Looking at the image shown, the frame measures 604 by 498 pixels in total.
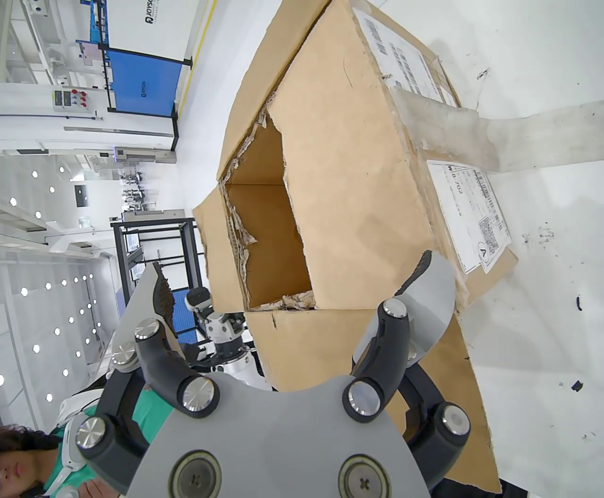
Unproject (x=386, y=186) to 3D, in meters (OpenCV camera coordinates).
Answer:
(0.061, -0.034, 0.138)

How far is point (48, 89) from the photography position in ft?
10.51

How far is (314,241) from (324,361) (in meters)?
0.12

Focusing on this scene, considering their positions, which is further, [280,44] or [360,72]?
[280,44]

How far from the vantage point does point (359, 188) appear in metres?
0.15

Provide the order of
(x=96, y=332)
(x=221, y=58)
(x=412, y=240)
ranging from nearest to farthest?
1. (x=412, y=240)
2. (x=221, y=58)
3. (x=96, y=332)

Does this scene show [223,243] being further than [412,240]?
Yes

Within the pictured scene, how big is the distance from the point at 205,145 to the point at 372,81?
3436 millimetres

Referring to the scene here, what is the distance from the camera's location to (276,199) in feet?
1.44

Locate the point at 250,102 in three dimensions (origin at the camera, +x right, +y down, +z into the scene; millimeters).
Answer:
(-46, -168, 271)

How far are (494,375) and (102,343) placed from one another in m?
7.22

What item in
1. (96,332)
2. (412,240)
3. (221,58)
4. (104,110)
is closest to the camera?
(412,240)

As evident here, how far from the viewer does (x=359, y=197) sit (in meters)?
0.15

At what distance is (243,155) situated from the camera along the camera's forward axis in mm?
325

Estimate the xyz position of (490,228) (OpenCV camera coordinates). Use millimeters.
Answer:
(165, -10, 171)

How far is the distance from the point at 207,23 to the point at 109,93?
222.0cm

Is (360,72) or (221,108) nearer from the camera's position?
(360,72)

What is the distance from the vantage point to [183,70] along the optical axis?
10.810 ft

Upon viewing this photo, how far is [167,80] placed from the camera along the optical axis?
3365mm

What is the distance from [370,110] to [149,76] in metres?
4.42

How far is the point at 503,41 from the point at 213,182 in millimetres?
3150

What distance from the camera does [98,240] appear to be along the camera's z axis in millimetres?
5018

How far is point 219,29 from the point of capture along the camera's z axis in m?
2.20
